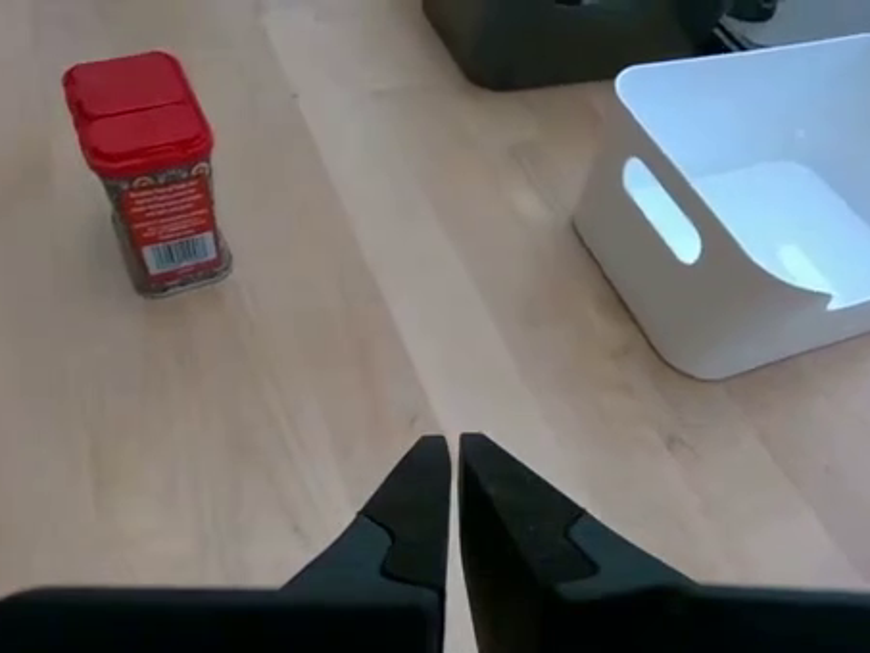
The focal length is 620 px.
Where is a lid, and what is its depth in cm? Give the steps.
Pixel: (145, 131)
Edge pixels: (78, 130), (192, 94)
Size in pixels = √((192 - 78)² + (130 - 94)²) = 120 px
Physical size ≈ 4.5 cm
Distance from the camera = focal length · physical size / size in pixels = 620 · 4.5 / 120 = 23.2 cm
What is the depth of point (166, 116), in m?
0.239
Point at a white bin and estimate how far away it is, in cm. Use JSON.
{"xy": [780, 223], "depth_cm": 36.3}
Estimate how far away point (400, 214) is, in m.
0.338
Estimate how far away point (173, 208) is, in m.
0.252
